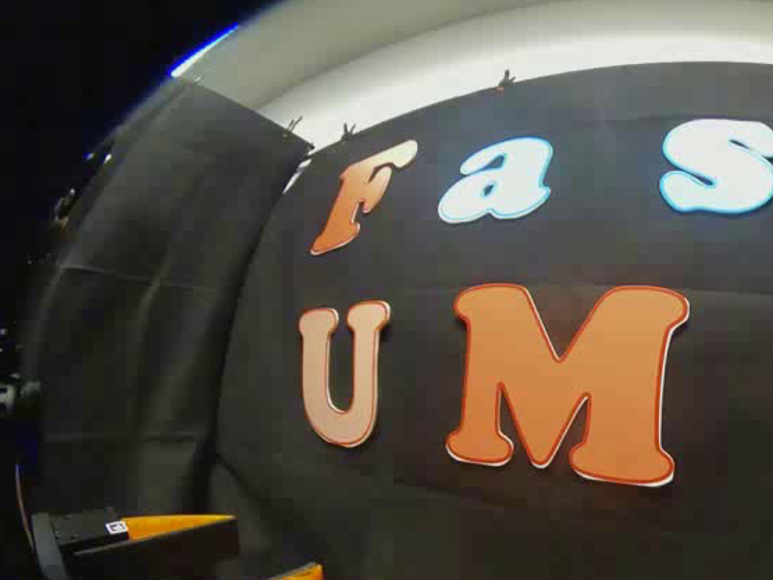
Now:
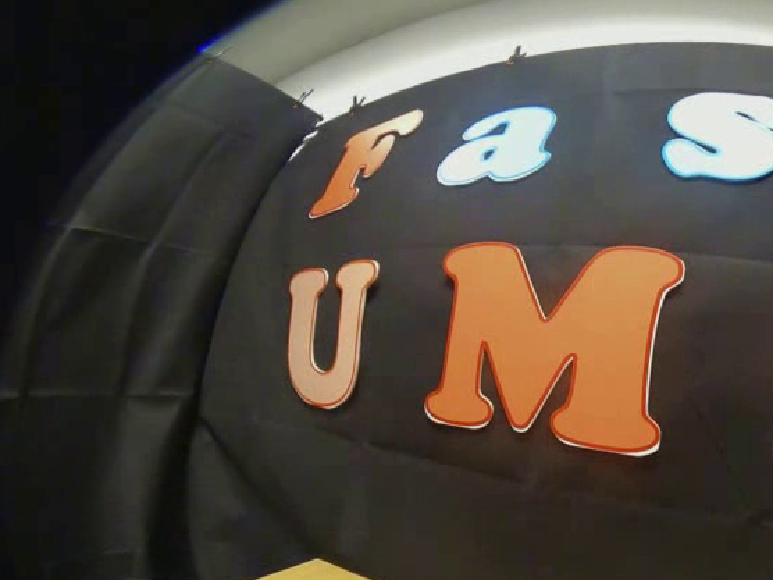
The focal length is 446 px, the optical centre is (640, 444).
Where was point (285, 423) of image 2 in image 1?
[305, 460]
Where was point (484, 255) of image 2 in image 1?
[494, 296]
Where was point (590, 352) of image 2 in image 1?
[603, 391]
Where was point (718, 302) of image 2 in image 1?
[721, 336]
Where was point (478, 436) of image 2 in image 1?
[500, 471]
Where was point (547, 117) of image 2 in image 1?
[543, 149]
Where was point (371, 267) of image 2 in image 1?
[382, 309]
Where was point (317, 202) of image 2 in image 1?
[318, 238]
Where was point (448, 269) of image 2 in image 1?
[459, 311]
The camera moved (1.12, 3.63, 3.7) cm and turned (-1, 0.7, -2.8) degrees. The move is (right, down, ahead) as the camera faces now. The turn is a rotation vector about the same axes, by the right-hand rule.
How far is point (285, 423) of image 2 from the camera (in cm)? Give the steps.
In image 1: (305, 460)
Lens distortion: too large to triangulate
Depth by eye ≈ 71.2 cm
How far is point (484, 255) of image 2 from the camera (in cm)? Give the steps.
In image 1: (494, 296)
Lens distortion: too large to triangulate
Depth by eye ≈ 57.5 cm
